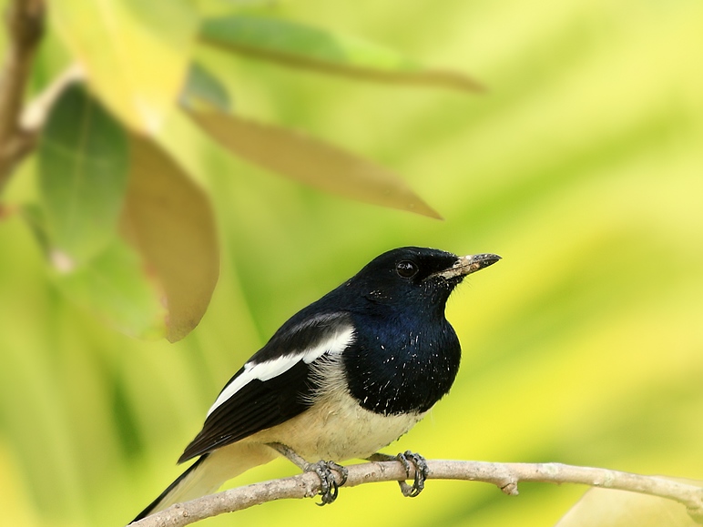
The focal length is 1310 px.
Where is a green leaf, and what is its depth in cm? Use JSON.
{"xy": [323, 53], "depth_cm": 48.3}
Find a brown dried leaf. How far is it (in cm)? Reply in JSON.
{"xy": [310, 160], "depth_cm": 47.9}
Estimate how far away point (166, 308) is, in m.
0.470
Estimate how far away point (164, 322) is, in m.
0.468
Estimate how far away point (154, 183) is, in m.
0.470
